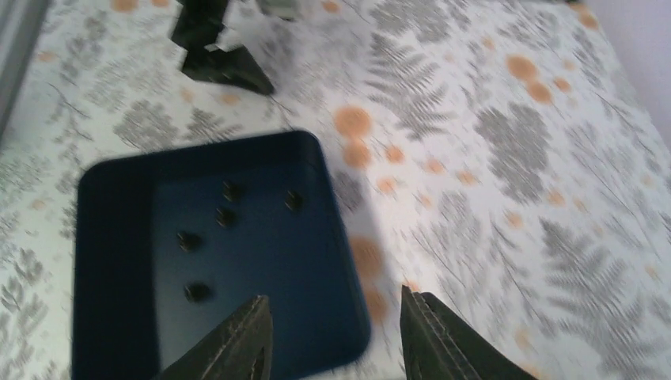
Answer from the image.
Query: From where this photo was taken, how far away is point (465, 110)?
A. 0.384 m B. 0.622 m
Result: A
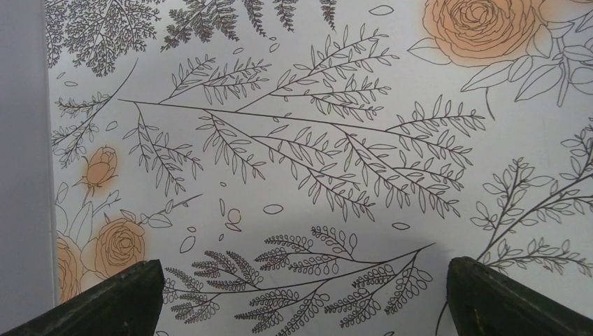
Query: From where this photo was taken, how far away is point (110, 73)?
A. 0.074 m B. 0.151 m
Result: B
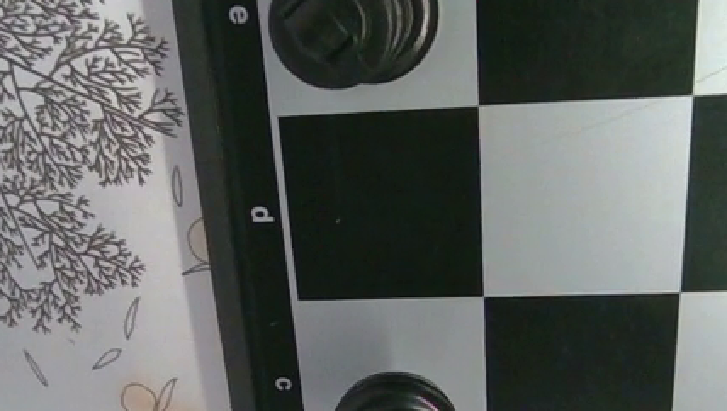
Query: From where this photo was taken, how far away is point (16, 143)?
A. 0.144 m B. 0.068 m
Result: A
